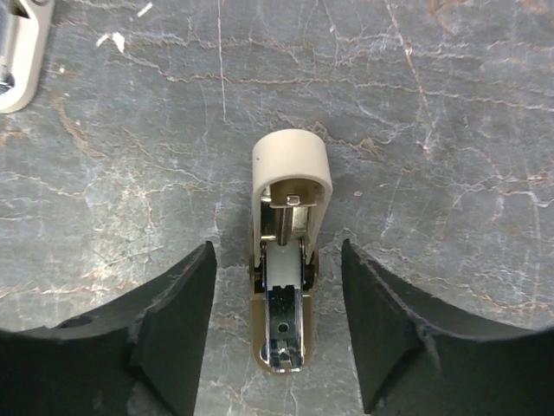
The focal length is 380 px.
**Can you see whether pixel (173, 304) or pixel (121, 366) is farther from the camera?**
pixel (173, 304)

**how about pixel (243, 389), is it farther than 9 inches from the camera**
no

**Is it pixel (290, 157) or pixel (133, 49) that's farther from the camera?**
pixel (133, 49)

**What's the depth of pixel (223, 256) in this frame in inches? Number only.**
6.5

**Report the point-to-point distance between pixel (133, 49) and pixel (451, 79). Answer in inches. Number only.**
5.6

